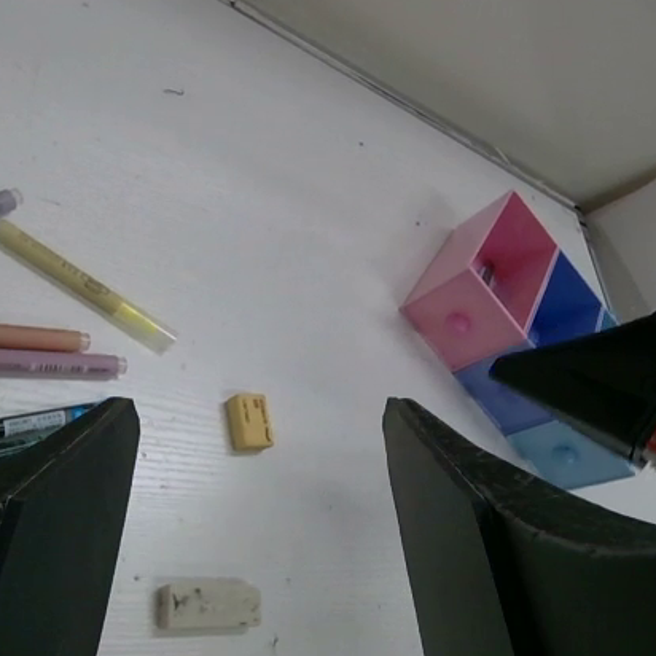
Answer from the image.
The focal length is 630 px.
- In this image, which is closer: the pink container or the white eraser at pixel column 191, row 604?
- the white eraser
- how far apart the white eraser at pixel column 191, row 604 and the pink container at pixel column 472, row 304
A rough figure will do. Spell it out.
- thirty-one centimetres
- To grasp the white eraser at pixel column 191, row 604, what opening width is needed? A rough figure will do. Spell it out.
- two centimetres
